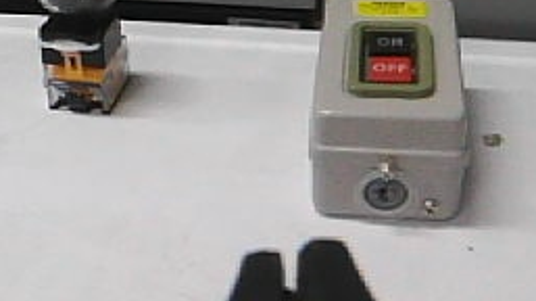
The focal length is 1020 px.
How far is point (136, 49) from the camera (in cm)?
51.3
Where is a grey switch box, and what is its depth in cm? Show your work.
Pixel: (386, 111)
Opposite edges: (313, 106), (464, 106)
Size in the image = 464 - 313 = 151 px
Real size ≈ 5.5 cm
Depth = focal length * real size / size in the image = 1020 * 5.5 / 151 = 37.2 cm
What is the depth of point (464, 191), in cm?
41.2
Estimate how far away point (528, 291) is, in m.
0.36
